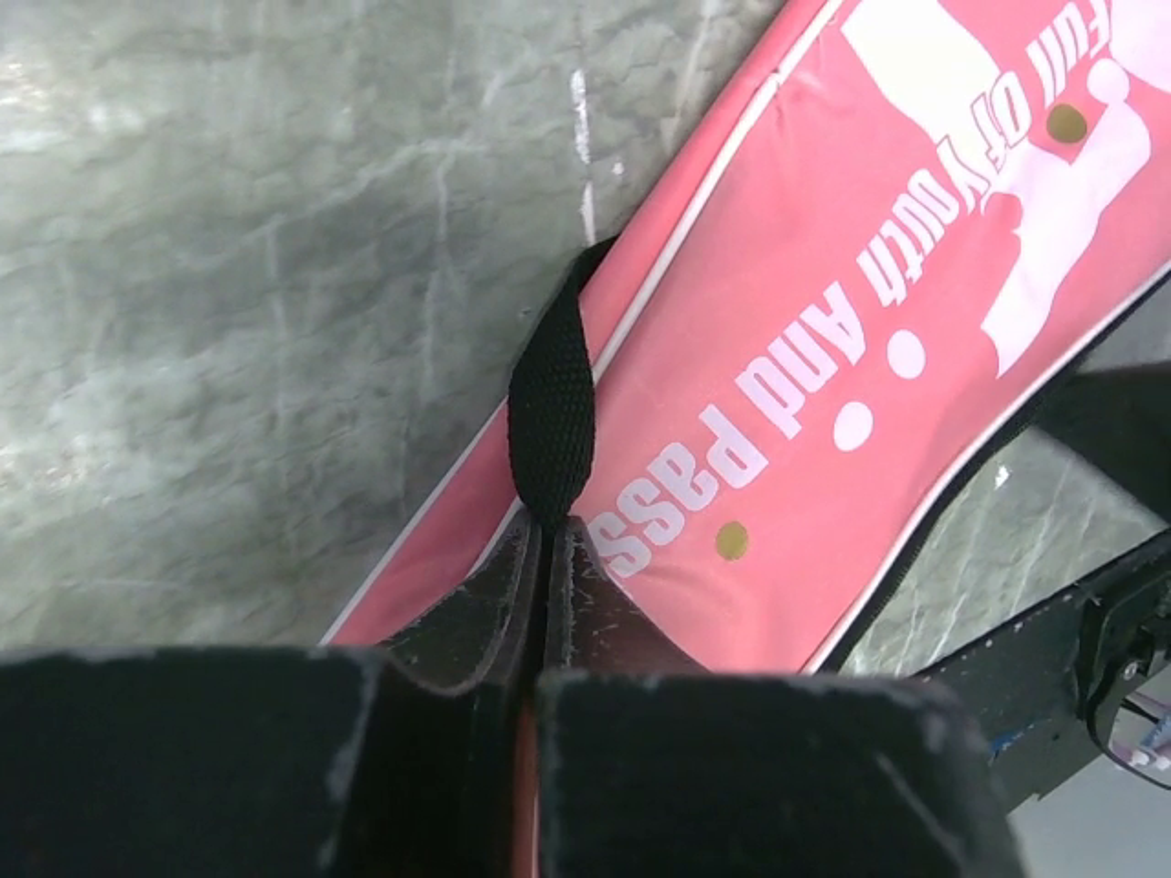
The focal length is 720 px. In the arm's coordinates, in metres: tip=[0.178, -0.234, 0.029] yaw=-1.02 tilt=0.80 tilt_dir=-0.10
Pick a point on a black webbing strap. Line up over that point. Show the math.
Black webbing strap: at (551, 405)
Going straight down, the gripper lands at: (524, 508)
Error right in the picture ~ 0.006 m
Error up in the picture ~ 0.023 m
Picture right, in the arm's axes = (cos(yaw), sin(yaw)) = (cos(-1.02), sin(-1.02)) = (0.523, -0.852)
Picture up, in the arm's axes = (-sin(yaw), cos(yaw)) = (0.852, 0.523)
Move = error right * picture right + error up * picture up = 0.006 * (0.523, -0.852) + 0.023 * (0.852, 0.523) = (0.023, 0.007) m
New position = tip + move = (0.178, -0.234) + (0.023, 0.007) = (0.201, -0.227) m
Length of the move = sqrt(0.023**2 + 0.007**2) = 0.024 m
Lined up already (within 0.02 m)? 0.024 >= 0.02, so no
